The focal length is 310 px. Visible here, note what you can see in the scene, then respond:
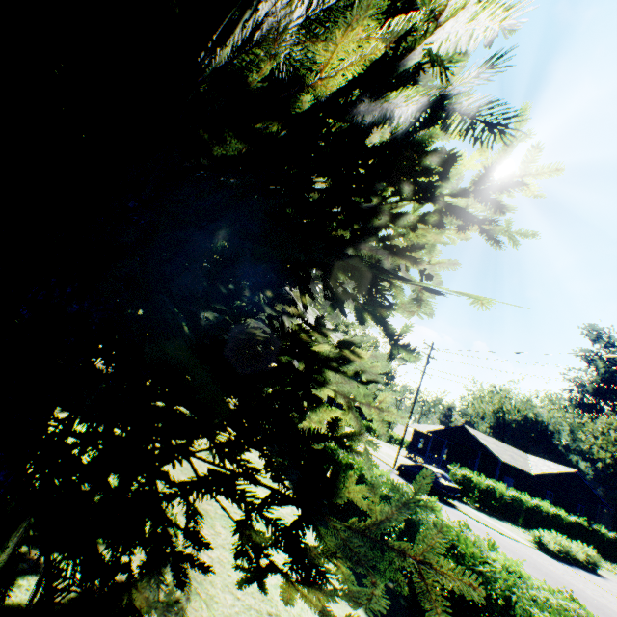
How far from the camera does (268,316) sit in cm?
627

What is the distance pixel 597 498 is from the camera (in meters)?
34.9

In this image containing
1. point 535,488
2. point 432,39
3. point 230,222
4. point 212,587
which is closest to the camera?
point 432,39

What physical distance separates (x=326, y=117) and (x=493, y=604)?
6895 millimetres

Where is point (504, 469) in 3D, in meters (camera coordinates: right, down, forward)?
(22.62, 18.50, 35.56)

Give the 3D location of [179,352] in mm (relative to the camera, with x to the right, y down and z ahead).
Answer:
(-2114, 720, 5066)

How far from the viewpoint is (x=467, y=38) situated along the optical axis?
53.9 inches

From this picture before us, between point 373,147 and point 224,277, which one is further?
point 224,277

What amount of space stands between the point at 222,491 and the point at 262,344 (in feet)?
8.90

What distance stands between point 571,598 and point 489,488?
26084 millimetres

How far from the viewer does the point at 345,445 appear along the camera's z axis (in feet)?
9.49

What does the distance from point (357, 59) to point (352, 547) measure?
11.8 feet

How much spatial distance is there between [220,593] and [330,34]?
6.59m

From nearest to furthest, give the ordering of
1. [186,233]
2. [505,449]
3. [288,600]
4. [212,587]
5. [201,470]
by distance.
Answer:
[186,233] → [288,600] → [212,587] → [201,470] → [505,449]

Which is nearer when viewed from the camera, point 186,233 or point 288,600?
point 186,233

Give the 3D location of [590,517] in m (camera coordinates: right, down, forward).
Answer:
(31.31, 23.17, 34.25)

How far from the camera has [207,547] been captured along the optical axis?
7.87 ft

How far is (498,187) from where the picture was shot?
3.86 m

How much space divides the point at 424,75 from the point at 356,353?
5115 mm

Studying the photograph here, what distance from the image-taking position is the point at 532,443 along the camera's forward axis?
58656 millimetres

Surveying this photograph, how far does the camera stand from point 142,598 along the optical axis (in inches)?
124

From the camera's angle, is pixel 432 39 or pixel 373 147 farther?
pixel 373 147

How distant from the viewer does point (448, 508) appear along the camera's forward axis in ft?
62.8
